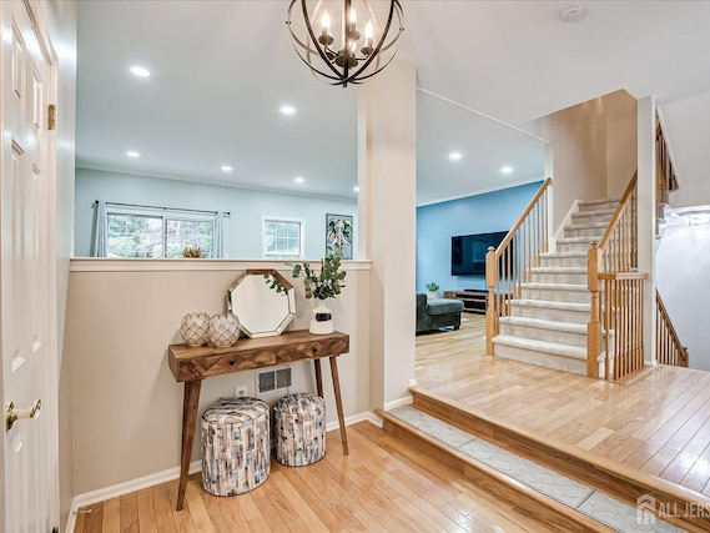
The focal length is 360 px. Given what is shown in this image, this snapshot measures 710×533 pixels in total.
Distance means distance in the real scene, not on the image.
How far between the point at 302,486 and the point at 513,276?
156 inches

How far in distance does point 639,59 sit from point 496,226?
490cm

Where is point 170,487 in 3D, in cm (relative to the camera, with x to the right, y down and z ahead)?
(-104, 124, 207)

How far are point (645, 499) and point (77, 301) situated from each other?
2.95m

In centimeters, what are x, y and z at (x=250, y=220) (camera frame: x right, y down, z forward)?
(-214, -95, 749)

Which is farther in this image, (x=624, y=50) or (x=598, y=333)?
(x=598, y=333)

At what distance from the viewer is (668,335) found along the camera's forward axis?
14.9ft

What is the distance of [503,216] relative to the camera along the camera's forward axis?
7.39m

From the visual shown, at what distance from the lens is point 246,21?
245 centimetres

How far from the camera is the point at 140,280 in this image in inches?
82.1

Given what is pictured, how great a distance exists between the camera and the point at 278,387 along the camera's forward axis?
2.50m

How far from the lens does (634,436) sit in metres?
2.06

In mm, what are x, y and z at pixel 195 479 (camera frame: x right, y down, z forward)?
(-924, 1240, 2132)

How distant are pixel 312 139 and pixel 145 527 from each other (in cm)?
418

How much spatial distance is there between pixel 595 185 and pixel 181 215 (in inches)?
283

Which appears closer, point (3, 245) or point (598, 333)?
point (3, 245)

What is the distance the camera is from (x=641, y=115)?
345 cm

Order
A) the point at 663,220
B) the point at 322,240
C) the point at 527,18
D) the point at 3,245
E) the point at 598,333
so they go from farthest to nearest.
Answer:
1. the point at 322,240
2. the point at 663,220
3. the point at 598,333
4. the point at 527,18
5. the point at 3,245

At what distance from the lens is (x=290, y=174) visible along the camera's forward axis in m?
6.46

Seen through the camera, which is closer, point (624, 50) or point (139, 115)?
point (624, 50)

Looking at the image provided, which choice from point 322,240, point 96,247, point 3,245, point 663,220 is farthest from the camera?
point 322,240

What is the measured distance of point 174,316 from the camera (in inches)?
85.2

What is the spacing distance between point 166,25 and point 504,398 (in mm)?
3585
